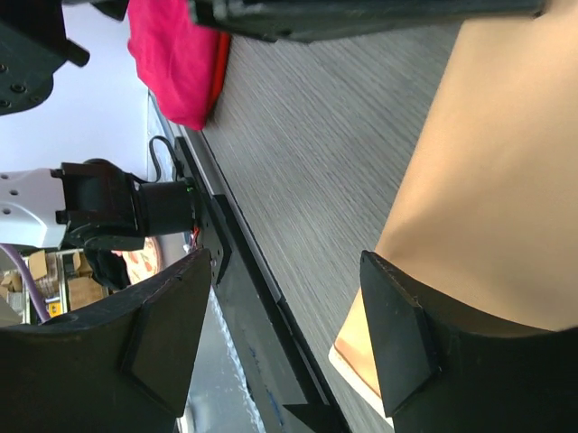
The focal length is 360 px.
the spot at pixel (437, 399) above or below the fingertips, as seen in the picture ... below
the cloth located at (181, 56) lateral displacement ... left: 10.0 centimetres
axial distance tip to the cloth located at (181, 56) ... 24.3 centimetres
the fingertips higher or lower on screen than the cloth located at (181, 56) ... lower
